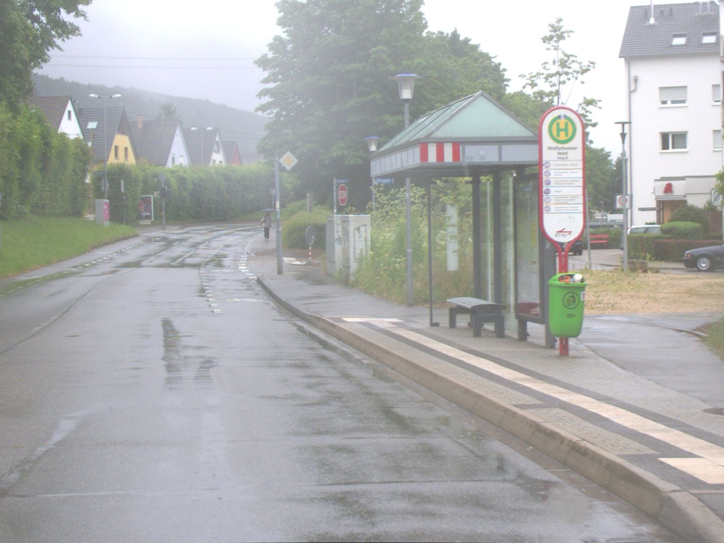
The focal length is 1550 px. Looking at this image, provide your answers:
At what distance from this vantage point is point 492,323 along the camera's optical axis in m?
20.8

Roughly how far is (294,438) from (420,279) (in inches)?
653

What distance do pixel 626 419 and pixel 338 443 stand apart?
7.08 feet

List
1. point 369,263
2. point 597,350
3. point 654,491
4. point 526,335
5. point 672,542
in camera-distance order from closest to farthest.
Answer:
point 672,542 → point 654,491 → point 597,350 → point 526,335 → point 369,263

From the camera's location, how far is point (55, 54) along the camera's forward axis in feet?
120

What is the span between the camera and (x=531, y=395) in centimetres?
1332

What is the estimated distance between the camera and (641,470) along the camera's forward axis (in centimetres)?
924

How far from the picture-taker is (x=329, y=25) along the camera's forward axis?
68061mm

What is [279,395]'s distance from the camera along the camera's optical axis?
1470 cm

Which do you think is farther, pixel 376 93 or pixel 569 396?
pixel 376 93

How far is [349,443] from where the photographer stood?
1136cm

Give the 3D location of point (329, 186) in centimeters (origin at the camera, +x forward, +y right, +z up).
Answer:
(7052, -149, 385)

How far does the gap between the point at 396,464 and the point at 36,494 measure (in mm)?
2501

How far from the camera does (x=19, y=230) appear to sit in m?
61.3

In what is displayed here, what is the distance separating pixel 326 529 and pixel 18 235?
168ft

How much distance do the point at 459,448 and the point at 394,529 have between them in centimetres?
305

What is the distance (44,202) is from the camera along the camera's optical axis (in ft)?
237

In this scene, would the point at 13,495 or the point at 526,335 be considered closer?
the point at 13,495

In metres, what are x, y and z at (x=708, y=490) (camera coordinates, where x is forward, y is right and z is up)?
(8.42, 1.88, -1.18)

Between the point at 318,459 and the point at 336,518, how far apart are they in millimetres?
2037

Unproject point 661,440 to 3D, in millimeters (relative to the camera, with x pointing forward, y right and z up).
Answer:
(10373, 2002, -1119)

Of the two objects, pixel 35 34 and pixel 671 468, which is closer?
pixel 671 468

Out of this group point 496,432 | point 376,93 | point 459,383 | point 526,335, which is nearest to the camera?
point 496,432
